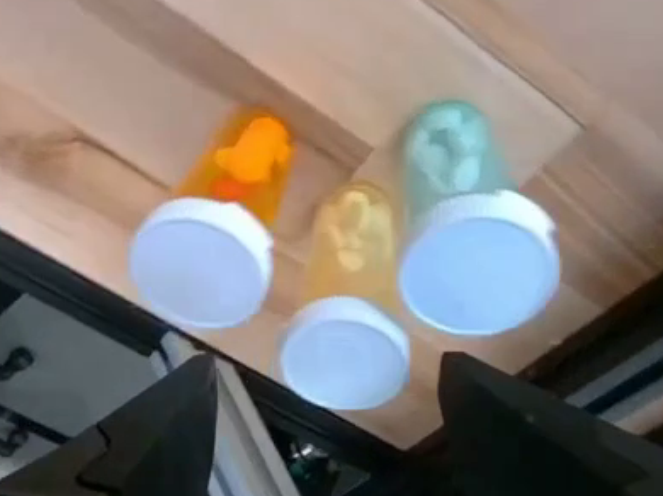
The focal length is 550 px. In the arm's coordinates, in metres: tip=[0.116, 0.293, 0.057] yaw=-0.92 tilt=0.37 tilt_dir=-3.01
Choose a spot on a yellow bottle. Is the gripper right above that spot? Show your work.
Yellow bottle: pixel (347, 342)
Spot straight below the gripper: (340, 358)
Error right in the picture ≈ 0.001 m
Error up in the picture ≈ 0.004 m
Picture right, in the arm's axes = (cos(yaw), sin(yaw)) = (cos(-0.92), sin(-0.92)) = (0.606, -0.796)
Picture up, in the arm's axes = (-sin(yaw), cos(yaw)) = (0.796, 0.606)
Move = error right * picture right + error up * picture up = 0.001 * (0.606, -0.796) + 0.004 * (0.796, 0.606) = (0.004, 0.002) m
Target = tip + move = (0.116, 0.293) + (0.004, 0.002) = (0.120, 0.295) m
Length of the move = sqrt(0.004^2 + 0.002^2) = 0.004 m
Lined up (within 0.02 m)? 0.004 < 0.02, so yes
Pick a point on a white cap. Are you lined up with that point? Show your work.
White cap: pixel (199, 245)
Spot straight below the gripper: (340, 358)
Error right in the picture ≈ -0.028 m
Error up in the picture ≈ 0.024 m
Picture right, in the arm's axes = (cos(yaw), sin(yaw)) = (cos(-0.92), sin(-0.92)) = (0.606, -0.796)
Picture up, in the arm's axes = (-sin(yaw), cos(yaw)) = (0.796, 0.606)
Move = error right * picture right + error up * picture up = -0.028 * (0.606, -0.796) + 0.024 * (0.796, 0.606) = (0.002, 0.037) m
Target = tip + move = (0.116, 0.293) + (0.002, 0.037) = (0.118, 0.330) m
Length of the move = sqrt(0.002^2 + 0.037^2) = 0.037 m
Lined up (within 0.02 m)? 0.037 >= 0.02, so no
